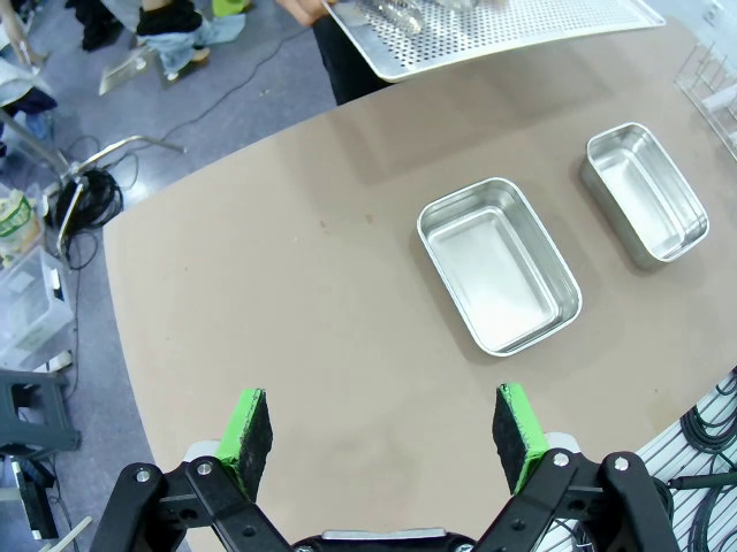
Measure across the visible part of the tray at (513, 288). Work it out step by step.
Physical size ≈ 13.0 cm
Opposite edges: (449, 291), (550, 237)
Size in pixels = √((550 − 449)² + (291 − 237)²) = 115 px
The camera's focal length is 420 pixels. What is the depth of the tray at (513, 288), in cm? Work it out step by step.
Depth = focal length × physical size / size in pixels = 420 × 13.0 / 115 = 47.5 cm
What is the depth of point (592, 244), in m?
0.471
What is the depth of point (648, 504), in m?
0.069
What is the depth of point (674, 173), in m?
0.433
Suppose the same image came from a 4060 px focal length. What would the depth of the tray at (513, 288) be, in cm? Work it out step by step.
Depth = focal length × physical size / size in pixels = 4060 × 13.0 / 115 = 459.0 cm
